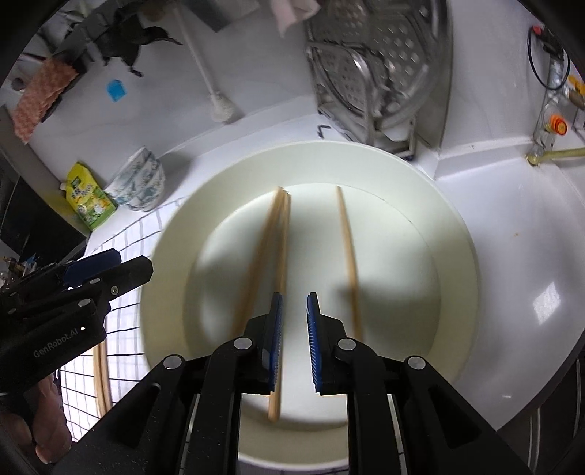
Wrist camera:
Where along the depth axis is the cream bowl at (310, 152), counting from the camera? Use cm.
23.5 cm.
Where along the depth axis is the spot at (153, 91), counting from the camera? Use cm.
28.9 cm.
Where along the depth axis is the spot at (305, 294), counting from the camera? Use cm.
20.4 cm.
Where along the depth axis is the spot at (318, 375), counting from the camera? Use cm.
6.9 cm.
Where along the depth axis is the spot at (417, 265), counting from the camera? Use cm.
19.0 cm.
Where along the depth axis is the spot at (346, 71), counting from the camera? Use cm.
23.3 cm.
